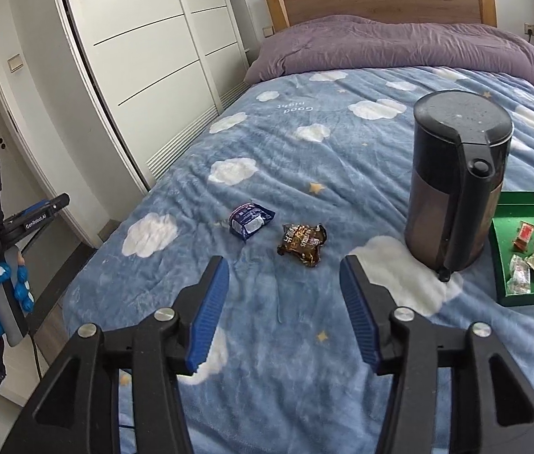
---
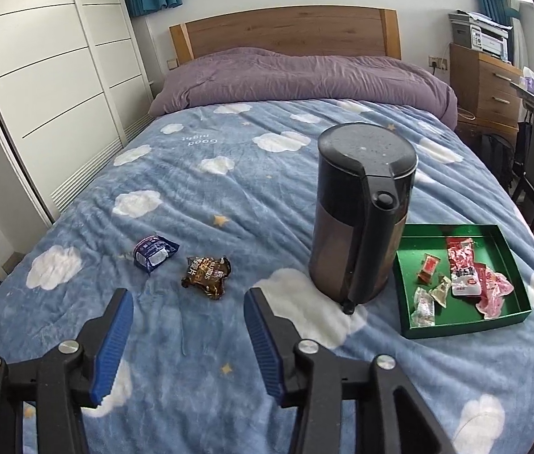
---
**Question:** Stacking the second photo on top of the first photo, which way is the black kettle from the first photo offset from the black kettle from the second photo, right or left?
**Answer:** right

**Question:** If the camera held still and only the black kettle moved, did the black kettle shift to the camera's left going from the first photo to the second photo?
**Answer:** yes

